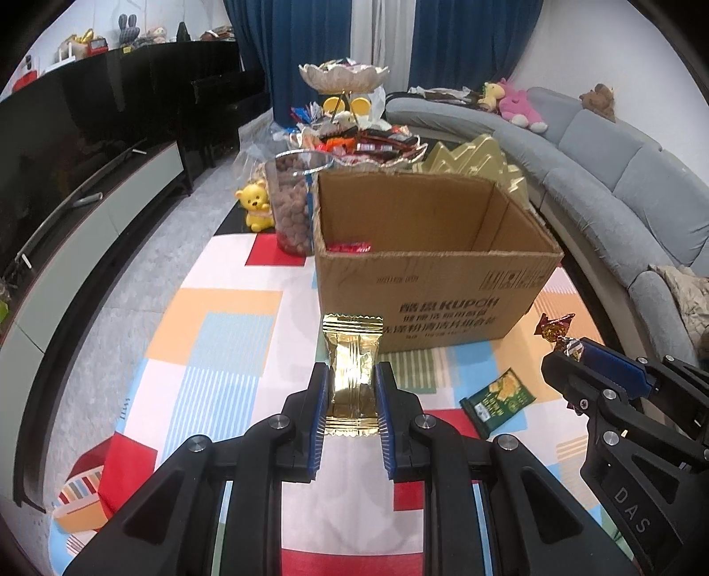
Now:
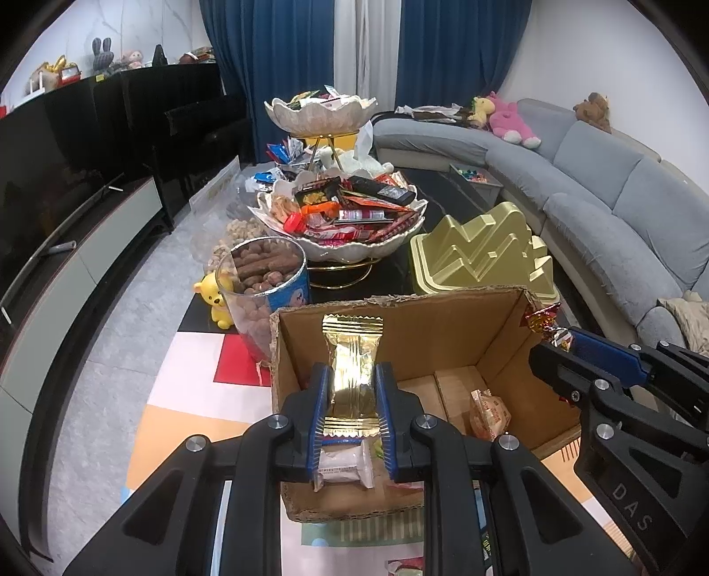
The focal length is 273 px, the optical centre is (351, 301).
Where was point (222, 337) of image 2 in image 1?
[254, 236]
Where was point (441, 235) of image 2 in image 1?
[434, 156]
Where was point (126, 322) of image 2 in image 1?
[145, 270]
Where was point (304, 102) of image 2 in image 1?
[331, 66]
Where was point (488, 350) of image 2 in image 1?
[474, 242]
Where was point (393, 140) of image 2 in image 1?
[405, 116]
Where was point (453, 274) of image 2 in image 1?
hidden
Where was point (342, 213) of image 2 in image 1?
[359, 145]
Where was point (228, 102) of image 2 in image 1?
[248, 76]
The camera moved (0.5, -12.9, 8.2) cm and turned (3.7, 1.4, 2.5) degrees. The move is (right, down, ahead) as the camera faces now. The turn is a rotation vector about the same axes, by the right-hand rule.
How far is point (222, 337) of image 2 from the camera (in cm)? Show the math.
Same point in image 1: (254, 236)
Lens distortion: too large to triangulate
Estimated depth ~ 36.5 cm
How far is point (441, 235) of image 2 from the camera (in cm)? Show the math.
Same point in image 1: (434, 156)
Lens distortion: too large to triangulate
Estimated depth ~ 29.8 cm
